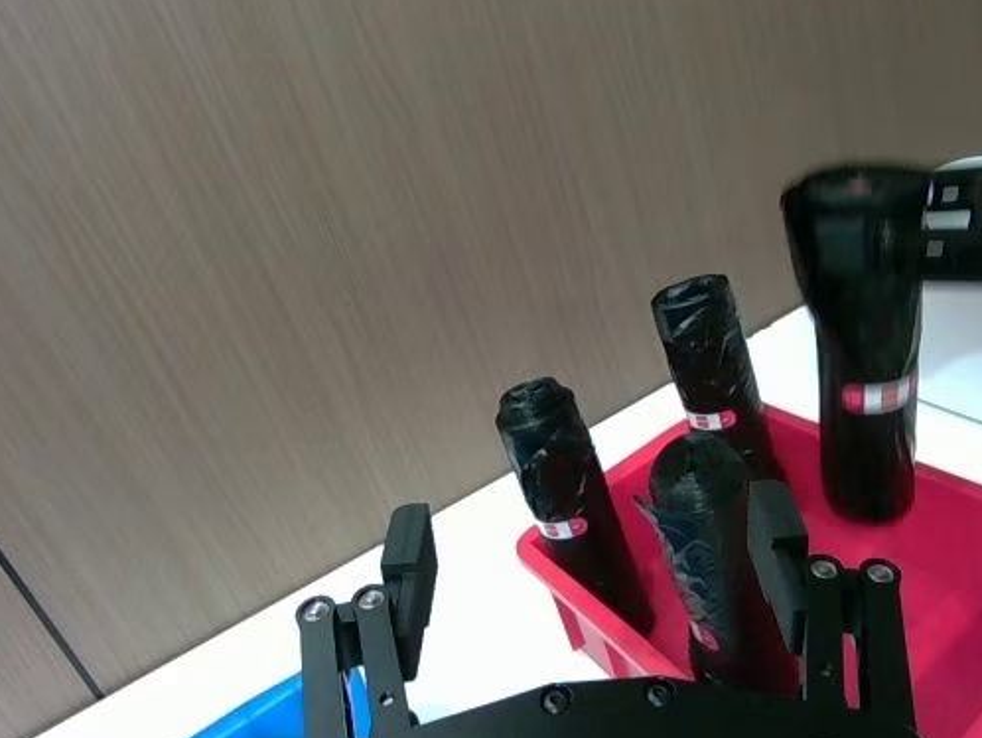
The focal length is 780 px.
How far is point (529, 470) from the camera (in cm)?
37.6
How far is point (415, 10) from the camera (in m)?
0.526
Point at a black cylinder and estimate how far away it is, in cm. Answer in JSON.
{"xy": [541, 423], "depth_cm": 37.8}
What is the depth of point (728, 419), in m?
0.443
